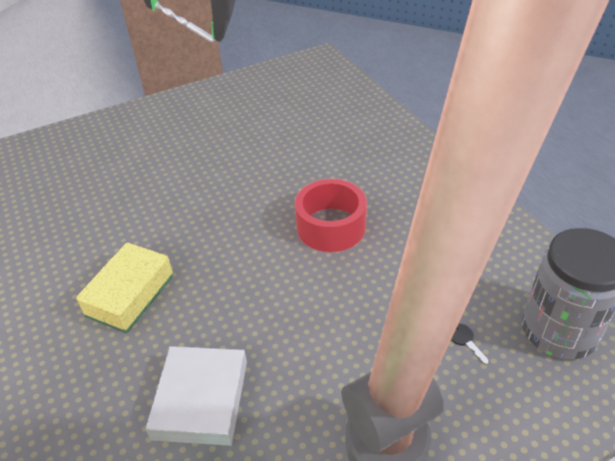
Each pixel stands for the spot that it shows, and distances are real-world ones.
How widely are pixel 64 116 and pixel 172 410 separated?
94.63 inches

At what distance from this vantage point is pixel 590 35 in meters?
0.232

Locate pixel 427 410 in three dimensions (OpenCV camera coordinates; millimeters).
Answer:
(105, 158, 534)

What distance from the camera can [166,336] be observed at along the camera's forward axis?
73.0 centimetres

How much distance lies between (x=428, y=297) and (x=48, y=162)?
0.802m

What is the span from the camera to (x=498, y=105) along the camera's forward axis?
25.2cm

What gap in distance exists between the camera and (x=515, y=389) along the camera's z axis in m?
0.661

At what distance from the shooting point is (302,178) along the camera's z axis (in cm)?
93.1

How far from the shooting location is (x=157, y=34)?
2.619m

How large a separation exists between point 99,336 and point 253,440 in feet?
0.780

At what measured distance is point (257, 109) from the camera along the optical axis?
1070mm

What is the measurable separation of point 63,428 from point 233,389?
0.186 m

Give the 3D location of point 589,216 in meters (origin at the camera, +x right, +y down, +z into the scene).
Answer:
(0.990, -0.049, 2.136)

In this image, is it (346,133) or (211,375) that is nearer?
(211,375)

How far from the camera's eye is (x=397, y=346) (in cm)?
43.5

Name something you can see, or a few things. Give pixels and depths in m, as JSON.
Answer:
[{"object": "key", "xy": [466, 339], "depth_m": 0.705}, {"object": "jar", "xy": [572, 294], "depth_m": 0.610}, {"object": "box", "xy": [198, 396], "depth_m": 0.642}]

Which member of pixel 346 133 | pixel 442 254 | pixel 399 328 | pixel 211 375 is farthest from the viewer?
pixel 346 133

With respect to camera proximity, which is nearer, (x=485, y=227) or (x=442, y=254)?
(x=485, y=227)
